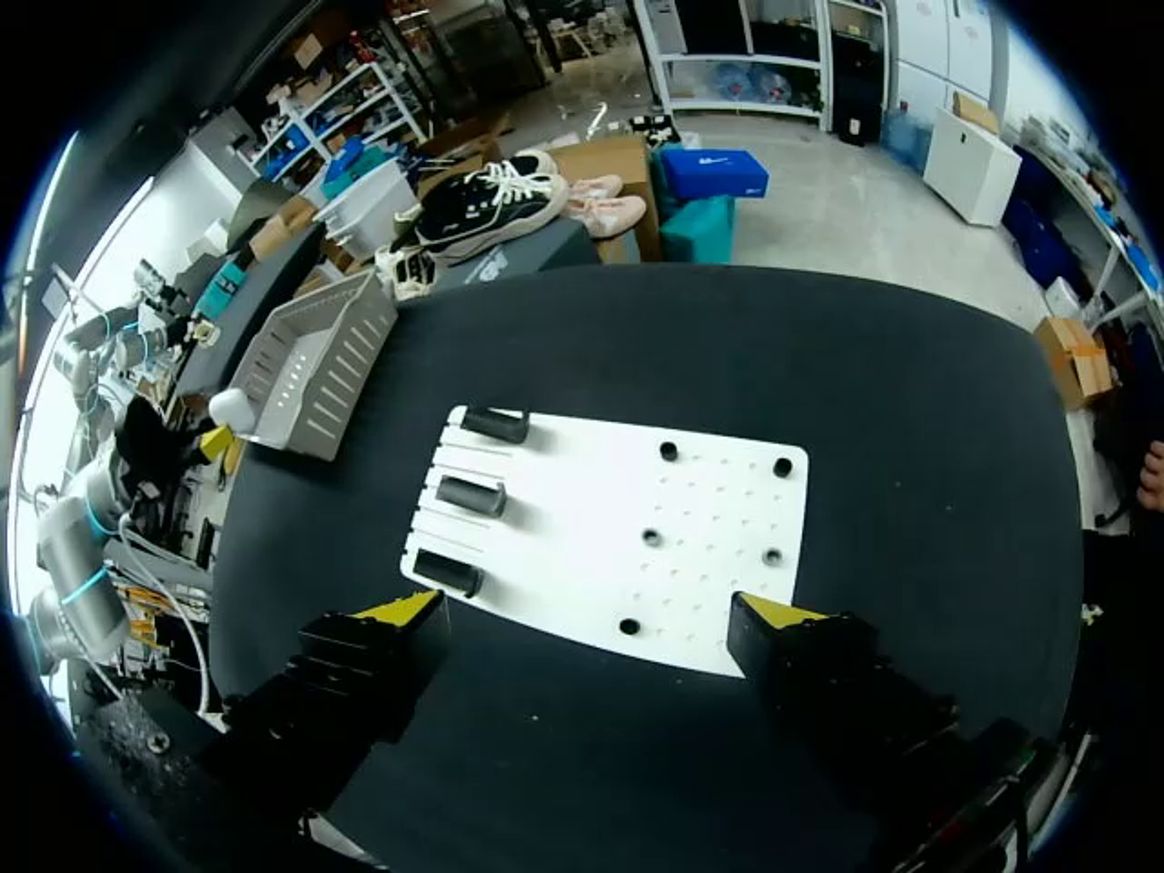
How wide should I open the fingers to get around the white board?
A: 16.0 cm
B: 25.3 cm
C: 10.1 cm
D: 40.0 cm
A
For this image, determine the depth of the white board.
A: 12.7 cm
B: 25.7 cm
B
